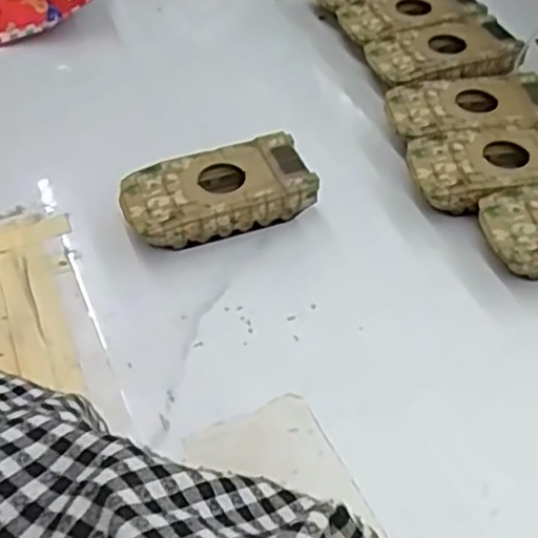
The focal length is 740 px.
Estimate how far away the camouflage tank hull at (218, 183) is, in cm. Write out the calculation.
Opposite edges: (125, 221), (314, 172)
True size ≈ 10.4 cm
Size in the image = sqrt((314 - 125)^2 + (221 - 172)^2) = 195 px
Distance from the camera = focal length * true size / size in the image = 740 * 10.4 / 195 = 39.5 cm
